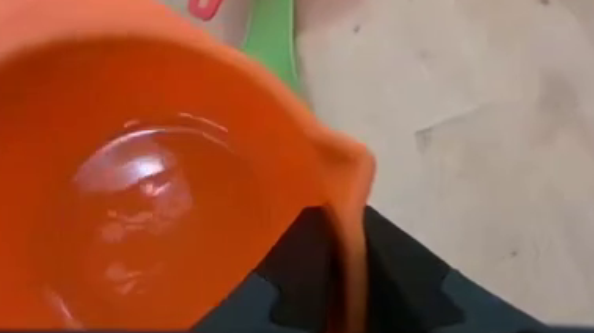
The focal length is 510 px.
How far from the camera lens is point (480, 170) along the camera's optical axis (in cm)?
23.3

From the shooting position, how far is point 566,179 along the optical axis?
0.710ft

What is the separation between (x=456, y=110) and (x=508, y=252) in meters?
0.074

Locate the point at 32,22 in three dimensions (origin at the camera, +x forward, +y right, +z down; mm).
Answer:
(82, -44, -24)

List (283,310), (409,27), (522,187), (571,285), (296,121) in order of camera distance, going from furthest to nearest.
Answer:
1. (409,27)
2. (522,187)
3. (571,285)
4. (296,121)
5. (283,310)

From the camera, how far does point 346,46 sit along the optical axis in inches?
11.77

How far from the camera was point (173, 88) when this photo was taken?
0.338 ft

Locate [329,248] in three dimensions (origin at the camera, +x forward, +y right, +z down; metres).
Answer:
(0.086, 0.005, 0.014)

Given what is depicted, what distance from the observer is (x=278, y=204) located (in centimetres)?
11.8

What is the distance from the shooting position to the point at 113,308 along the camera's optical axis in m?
0.121

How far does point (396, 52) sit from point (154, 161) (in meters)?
0.194

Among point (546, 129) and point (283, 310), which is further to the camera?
point (546, 129)

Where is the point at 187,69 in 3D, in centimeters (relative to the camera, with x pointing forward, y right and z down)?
(9.4, -2.0, -1.8)

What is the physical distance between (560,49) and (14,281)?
0.806 feet

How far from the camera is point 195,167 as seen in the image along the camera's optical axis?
0.123m

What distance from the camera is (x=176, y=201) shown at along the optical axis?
0.124 metres

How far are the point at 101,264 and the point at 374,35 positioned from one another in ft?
0.720

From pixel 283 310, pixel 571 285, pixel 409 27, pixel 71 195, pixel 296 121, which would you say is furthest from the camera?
pixel 409 27

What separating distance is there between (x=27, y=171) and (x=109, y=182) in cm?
1.9

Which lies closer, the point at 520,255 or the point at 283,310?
the point at 283,310

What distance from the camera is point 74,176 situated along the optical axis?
11.7 centimetres

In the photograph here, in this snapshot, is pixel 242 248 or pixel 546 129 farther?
pixel 546 129

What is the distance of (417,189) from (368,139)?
3.9 centimetres
